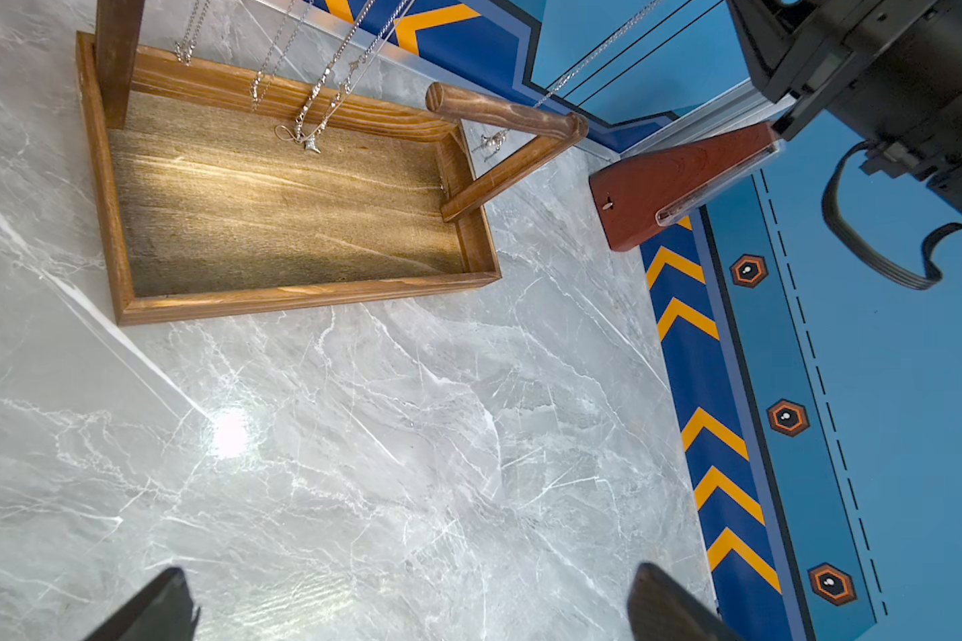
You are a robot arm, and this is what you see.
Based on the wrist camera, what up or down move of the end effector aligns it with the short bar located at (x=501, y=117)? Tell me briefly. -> Target offset 7.4 cm up.
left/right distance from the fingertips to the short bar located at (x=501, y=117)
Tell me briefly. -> I'd say 5.4 cm right.
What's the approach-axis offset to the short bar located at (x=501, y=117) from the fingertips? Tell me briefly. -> Roughly 24.3 cm.
